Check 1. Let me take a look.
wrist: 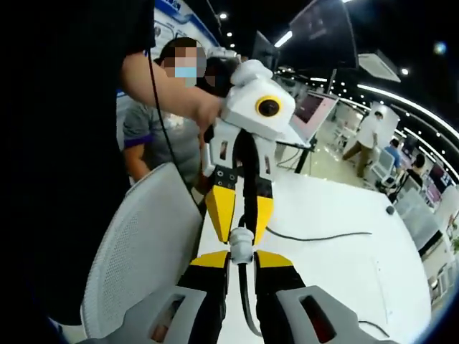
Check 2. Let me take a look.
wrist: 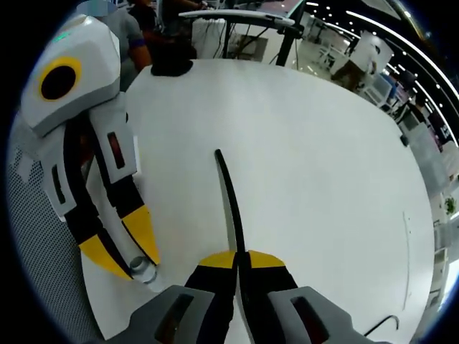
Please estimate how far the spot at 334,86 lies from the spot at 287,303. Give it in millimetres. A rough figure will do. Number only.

562

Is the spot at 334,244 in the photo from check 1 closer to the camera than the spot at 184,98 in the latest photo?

nope

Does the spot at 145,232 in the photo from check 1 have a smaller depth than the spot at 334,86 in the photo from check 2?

yep

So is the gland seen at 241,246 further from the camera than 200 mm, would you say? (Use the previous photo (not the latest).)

nope

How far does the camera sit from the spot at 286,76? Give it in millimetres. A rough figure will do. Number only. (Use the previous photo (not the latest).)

4427

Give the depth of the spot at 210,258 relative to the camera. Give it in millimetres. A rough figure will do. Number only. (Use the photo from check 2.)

86

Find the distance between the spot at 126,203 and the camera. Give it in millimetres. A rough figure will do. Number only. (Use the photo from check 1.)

199

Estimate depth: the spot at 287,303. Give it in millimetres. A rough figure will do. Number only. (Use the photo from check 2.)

42

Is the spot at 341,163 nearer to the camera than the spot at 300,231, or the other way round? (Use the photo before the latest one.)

spot at 300,231

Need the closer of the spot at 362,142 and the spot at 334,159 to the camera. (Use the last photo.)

spot at 334,159

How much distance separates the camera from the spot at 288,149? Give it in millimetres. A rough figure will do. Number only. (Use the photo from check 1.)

2077

